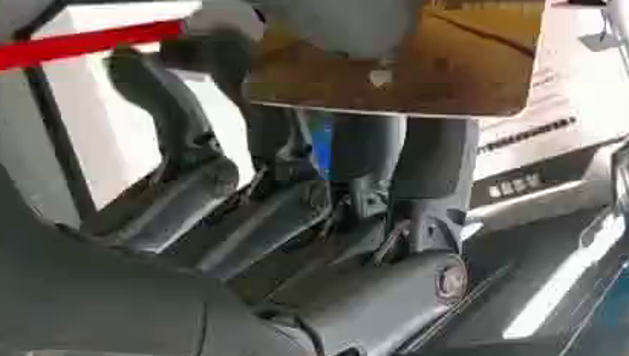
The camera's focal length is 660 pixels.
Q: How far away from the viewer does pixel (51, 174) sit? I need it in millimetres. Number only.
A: 3370
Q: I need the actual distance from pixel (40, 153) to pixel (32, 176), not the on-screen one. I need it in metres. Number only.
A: 0.122
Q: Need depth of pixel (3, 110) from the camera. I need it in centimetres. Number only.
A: 336.6
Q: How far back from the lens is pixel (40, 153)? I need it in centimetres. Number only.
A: 336.8
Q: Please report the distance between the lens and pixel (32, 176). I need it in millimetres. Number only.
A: 3400
